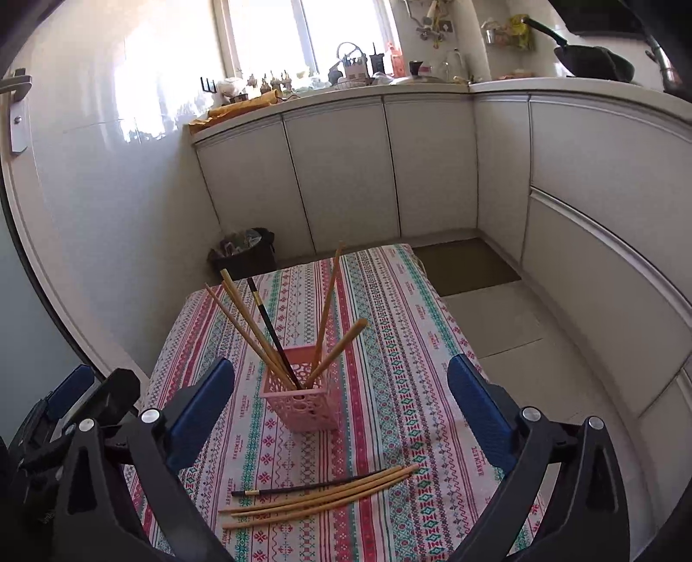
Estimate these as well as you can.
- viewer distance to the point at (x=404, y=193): 109.2 centimeters
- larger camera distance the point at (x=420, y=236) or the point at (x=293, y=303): The point at (x=420, y=236)
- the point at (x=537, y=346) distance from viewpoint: 66.8 centimeters
